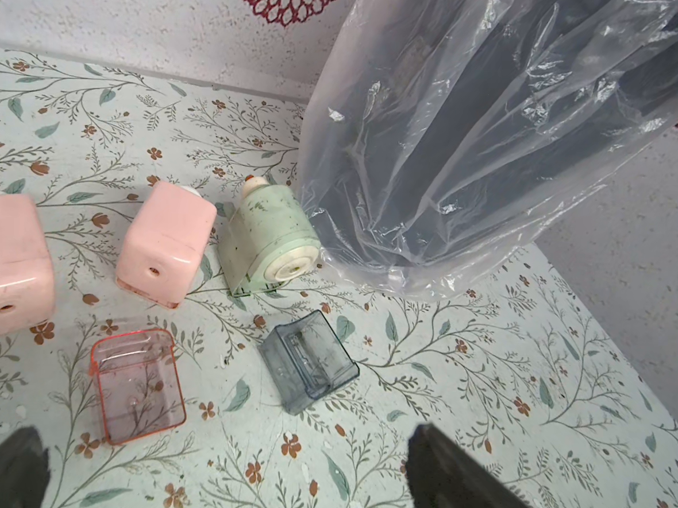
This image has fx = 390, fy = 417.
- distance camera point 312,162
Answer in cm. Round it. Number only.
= 36
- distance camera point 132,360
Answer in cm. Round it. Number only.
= 25
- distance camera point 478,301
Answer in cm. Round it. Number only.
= 52
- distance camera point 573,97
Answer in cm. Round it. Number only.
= 28
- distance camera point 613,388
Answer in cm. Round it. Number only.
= 57
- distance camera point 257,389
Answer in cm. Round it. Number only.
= 30
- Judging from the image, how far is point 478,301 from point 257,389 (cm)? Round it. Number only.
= 32
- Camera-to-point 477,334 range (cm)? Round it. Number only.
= 49
